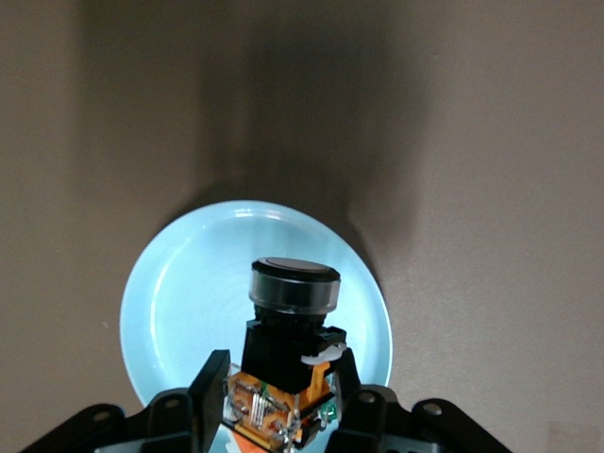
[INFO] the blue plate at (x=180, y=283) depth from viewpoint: 0.254 meters
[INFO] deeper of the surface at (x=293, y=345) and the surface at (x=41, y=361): the surface at (x=41, y=361)
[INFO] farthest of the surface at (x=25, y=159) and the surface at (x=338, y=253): the surface at (x=25, y=159)
